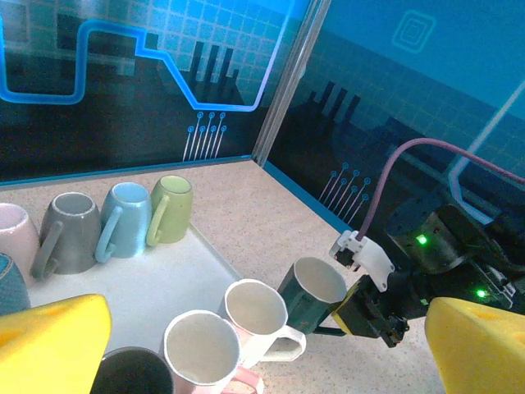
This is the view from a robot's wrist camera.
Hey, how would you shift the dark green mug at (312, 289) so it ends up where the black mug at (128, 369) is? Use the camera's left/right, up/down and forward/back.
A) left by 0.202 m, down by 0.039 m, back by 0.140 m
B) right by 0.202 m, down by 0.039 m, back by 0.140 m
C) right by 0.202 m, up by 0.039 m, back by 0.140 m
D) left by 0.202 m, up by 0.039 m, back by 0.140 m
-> A)
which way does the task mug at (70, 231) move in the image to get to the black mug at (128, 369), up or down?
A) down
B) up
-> A)
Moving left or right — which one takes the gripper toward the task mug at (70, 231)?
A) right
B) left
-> B)
